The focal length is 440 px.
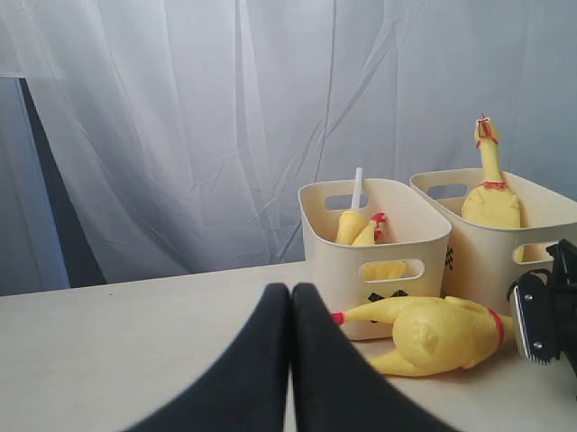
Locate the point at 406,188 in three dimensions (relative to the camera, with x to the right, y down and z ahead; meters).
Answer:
(0.188, -0.012, 0.708)

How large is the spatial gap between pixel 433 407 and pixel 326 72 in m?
0.569

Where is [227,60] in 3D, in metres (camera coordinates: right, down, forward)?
(-0.107, -0.239, 0.788)

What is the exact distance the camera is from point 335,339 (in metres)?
0.087

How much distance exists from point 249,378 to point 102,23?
2.728 ft

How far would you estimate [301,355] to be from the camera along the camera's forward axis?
8.3cm

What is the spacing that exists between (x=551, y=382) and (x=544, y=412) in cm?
5.2

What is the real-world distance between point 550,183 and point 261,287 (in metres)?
0.690

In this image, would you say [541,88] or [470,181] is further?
[541,88]

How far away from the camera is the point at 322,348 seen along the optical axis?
0.083m

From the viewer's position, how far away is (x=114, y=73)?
806 mm

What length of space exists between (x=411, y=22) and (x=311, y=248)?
0.477 m

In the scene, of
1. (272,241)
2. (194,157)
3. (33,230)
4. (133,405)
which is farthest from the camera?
(33,230)

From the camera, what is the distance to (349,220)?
2.251 ft

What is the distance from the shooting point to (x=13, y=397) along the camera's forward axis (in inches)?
20.29

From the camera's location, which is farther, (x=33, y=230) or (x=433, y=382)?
(x=33, y=230)

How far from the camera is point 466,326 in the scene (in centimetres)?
49.7

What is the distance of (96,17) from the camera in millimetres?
767

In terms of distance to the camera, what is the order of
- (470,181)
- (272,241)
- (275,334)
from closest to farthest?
(275,334) → (470,181) → (272,241)

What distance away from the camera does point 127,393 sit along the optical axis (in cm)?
51.4

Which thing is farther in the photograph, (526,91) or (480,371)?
(526,91)

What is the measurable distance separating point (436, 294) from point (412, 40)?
484 millimetres

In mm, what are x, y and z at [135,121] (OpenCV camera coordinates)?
(-287, -139, 840)
